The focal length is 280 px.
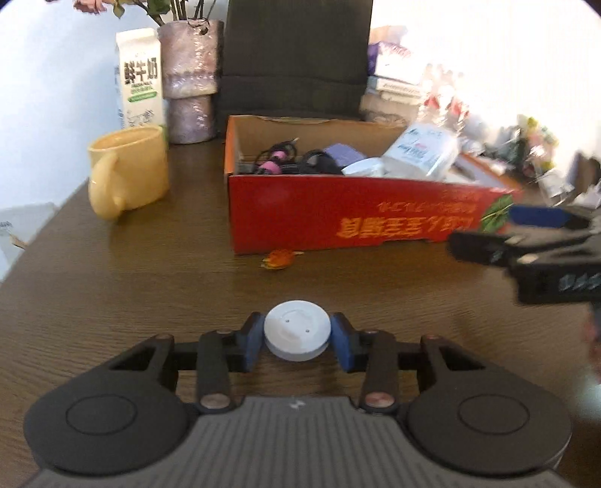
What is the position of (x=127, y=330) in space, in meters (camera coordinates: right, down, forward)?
(-0.115, 0.054, 0.158)

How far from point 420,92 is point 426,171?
0.293m

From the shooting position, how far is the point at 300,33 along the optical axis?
0.380 metres

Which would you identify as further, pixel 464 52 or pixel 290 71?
pixel 464 52

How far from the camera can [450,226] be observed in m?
0.258

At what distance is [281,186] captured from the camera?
0.195m

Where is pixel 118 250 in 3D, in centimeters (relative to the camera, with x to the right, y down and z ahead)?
(-16.7, 0.0, 22.1)

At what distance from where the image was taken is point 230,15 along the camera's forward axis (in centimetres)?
34.4

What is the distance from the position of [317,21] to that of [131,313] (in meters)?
0.508

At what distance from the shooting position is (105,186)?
212 mm

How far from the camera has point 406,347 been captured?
0.096 metres

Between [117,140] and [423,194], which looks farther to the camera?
[117,140]

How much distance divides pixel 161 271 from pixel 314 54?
1.428 ft

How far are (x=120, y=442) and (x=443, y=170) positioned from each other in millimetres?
306

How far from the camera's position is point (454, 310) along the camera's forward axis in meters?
0.197

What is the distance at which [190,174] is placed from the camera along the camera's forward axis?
362mm

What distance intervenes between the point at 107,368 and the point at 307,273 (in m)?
0.170

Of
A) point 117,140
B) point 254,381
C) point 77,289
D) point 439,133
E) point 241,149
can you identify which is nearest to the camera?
point 254,381

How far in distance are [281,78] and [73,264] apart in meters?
0.431

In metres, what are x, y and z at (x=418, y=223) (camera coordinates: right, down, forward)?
(0.112, -0.025, 0.244)

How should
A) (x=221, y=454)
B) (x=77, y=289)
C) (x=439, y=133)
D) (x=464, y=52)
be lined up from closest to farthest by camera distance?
(x=221, y=454) < (x=77, y=289) < (x=439, y=133) < (x=464, y=52)

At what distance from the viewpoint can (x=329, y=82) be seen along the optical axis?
0.438 m
